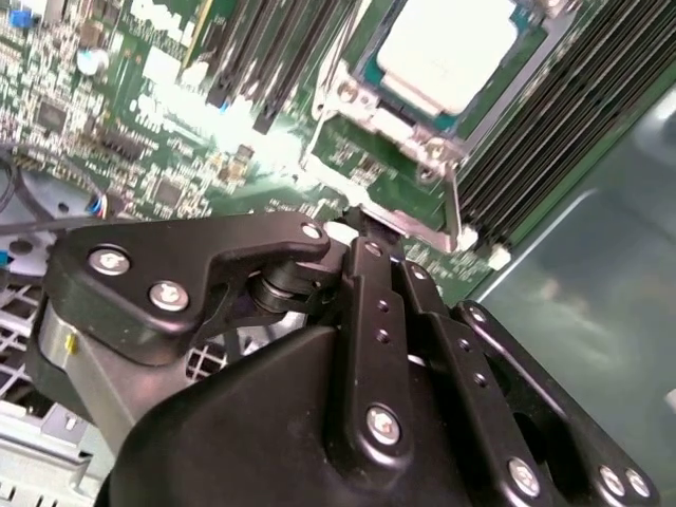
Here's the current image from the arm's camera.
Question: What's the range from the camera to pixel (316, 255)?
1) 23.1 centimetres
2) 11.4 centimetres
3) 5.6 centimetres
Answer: 2) 11.4 centimetres

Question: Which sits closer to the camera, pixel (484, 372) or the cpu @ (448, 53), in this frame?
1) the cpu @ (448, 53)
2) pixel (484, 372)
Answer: 2) pixel (484, 372)

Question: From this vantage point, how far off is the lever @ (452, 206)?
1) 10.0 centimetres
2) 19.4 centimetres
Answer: 2) 19.4 centimetres

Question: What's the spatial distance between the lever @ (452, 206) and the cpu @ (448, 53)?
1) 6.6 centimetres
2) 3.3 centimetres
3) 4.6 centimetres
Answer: 1) 6.6 centimetres

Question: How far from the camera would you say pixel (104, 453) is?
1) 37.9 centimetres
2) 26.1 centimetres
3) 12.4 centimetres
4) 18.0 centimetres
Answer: 4) 18.0 centimetres

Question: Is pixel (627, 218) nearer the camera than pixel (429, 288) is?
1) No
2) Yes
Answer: 1) No

